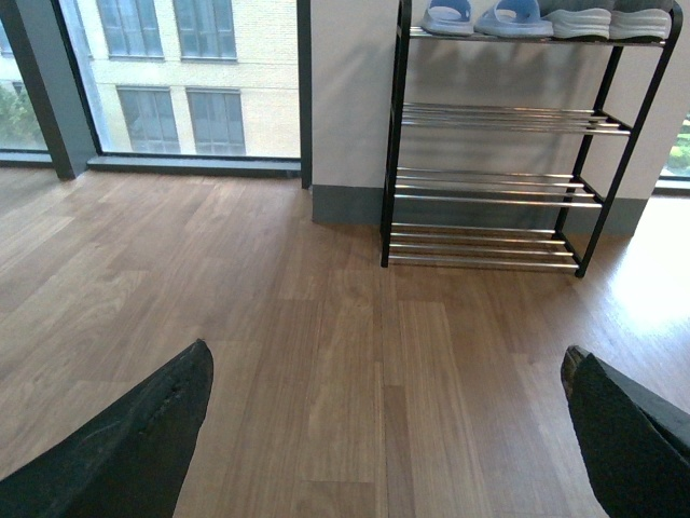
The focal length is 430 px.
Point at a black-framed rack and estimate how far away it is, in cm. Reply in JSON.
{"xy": [533, 248], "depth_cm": 112.8}
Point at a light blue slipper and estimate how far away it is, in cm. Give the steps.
Pixel: (511, 18)
Edges: (479, 18), (540, 18)
Apparent span = 540 - 479 = 61 px
Actual span ≈ 10.6 cm
Depth = focal length * actual span / apparent span = 430 * 10.6 / 61 = 74.7 cm
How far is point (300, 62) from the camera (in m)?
1.295
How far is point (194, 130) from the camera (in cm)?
150.8
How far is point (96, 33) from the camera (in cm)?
136.8
